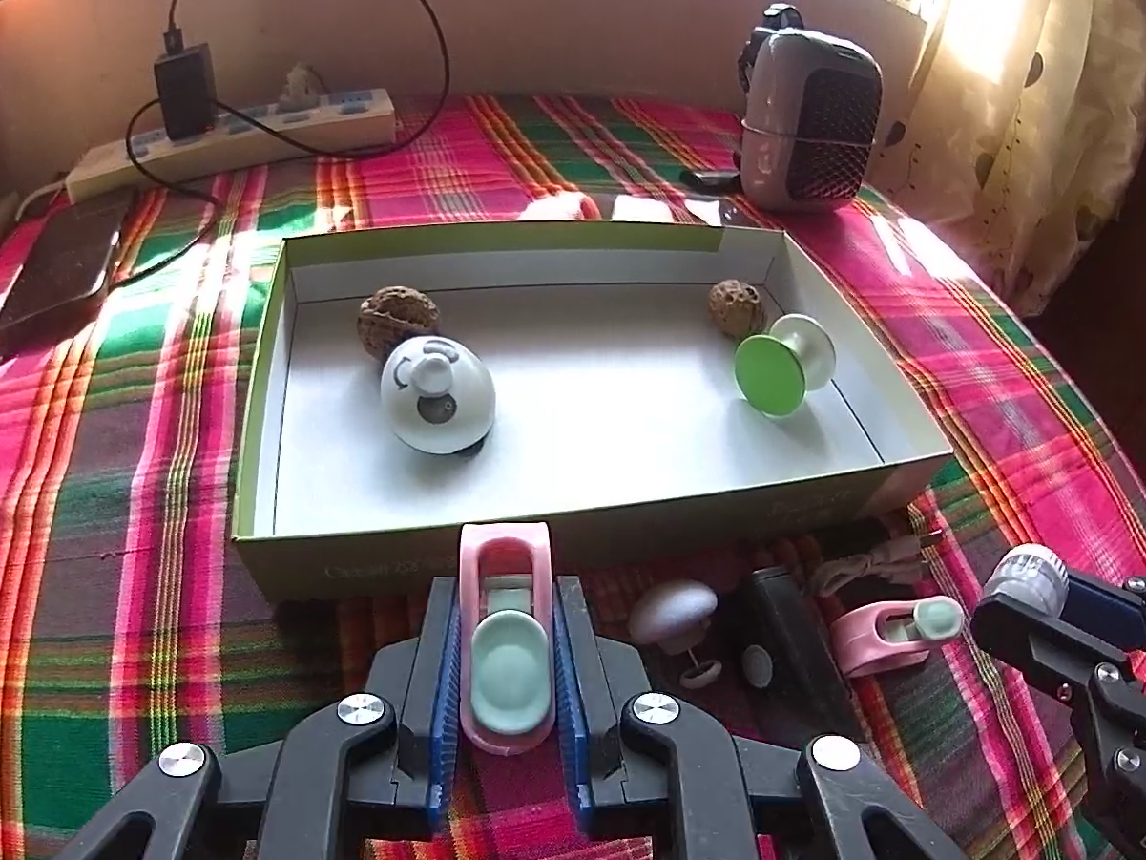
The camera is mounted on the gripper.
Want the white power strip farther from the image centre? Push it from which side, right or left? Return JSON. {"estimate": "right"}
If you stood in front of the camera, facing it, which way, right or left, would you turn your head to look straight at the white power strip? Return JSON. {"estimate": "right"}
